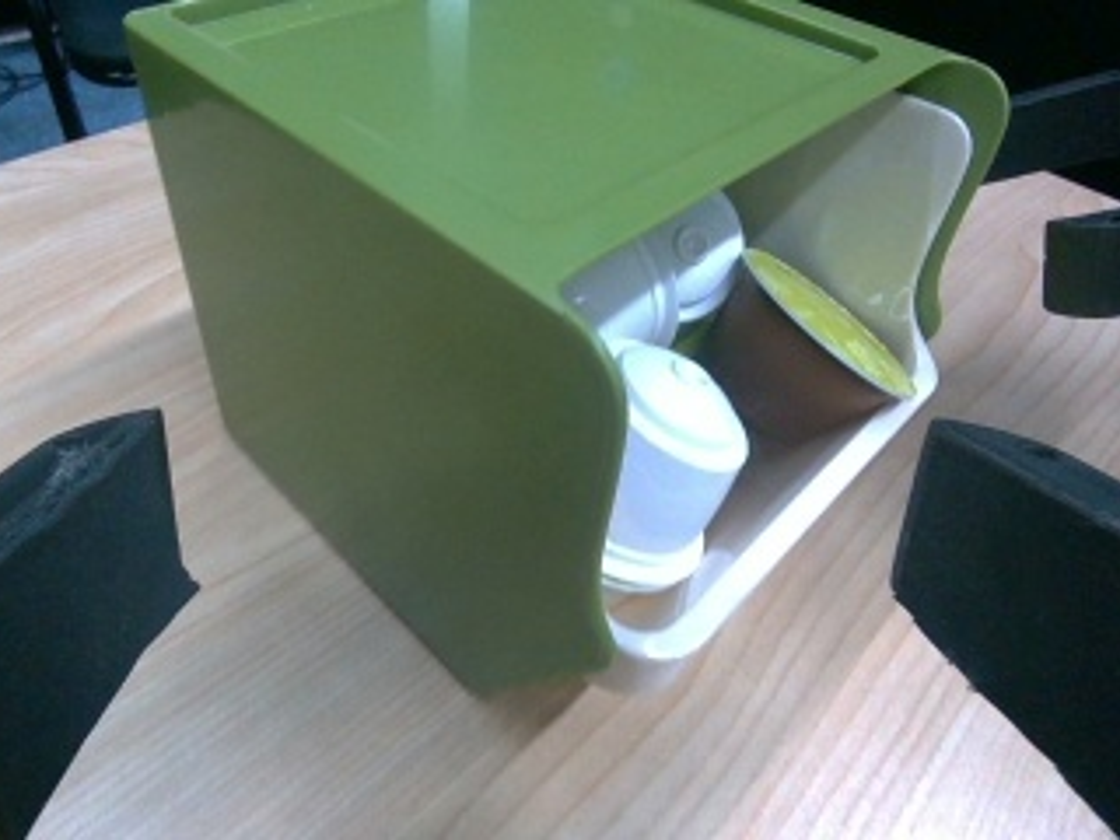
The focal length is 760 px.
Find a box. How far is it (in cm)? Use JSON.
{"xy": [421, 148], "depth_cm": 13.4}
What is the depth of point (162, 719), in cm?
18.7
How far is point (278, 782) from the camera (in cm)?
17.9
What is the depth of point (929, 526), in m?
0.08
